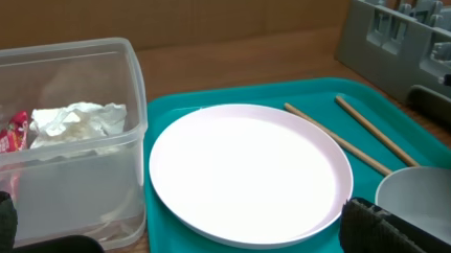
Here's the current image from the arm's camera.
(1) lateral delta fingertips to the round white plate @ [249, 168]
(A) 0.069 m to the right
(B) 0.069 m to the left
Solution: (A)
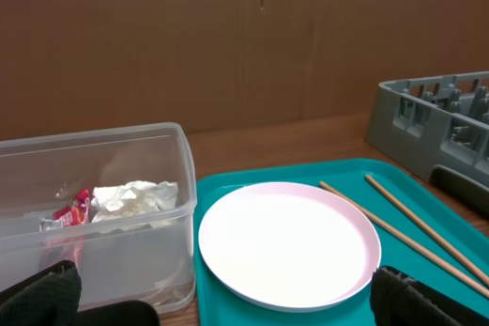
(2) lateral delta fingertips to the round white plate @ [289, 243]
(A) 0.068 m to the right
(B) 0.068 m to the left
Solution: (A)
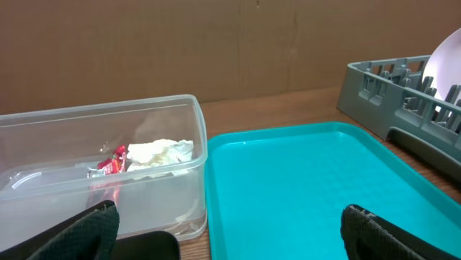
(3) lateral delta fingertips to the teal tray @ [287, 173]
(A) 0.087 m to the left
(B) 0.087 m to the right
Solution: (B)
